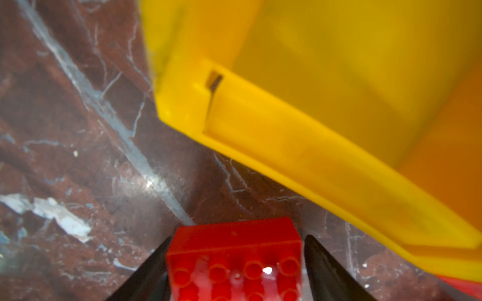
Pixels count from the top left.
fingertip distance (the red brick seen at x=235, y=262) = 0.019 metres
